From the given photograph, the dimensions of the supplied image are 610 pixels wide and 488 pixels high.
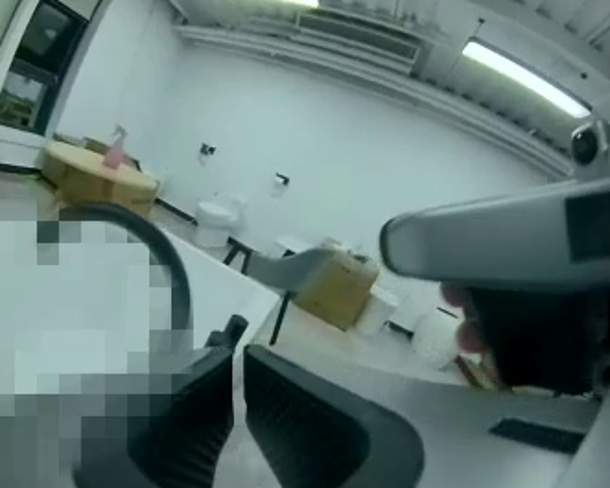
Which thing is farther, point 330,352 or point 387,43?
point 387,43

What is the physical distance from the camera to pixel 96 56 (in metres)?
2.12

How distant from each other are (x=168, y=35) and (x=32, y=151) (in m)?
2.47

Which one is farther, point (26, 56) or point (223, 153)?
point (223, 153)

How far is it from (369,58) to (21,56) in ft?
11.86

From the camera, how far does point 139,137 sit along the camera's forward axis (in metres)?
3.35

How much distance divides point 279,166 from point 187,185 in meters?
1.32

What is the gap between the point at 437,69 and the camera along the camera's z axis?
2.75 meters

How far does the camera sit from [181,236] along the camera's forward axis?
2811mm

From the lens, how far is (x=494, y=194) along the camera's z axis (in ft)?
10.18

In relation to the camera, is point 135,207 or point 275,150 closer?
point 135,207

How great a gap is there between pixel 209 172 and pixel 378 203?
2.18 m

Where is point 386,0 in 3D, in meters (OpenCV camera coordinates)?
(0.849, -2.118, 2.002)

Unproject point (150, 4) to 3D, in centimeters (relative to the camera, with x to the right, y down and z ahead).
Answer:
(-179.6, -305.8, 239.8)

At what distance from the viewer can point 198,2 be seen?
2717mm

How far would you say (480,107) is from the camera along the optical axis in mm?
2597

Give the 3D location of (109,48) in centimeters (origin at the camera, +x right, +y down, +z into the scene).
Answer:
(-216.0, -228.9, 223.0)

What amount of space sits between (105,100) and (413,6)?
11.414 ft

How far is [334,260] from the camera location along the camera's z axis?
2551 millimetres

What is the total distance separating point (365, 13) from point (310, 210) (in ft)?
7.17

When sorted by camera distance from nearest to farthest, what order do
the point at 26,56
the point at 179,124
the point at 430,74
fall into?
the point at 26,56 < the point at 430,74 < the point at 179,124

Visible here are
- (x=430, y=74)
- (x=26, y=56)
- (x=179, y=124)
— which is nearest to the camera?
(x=26, y=56)

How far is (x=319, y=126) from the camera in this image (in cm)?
324.4
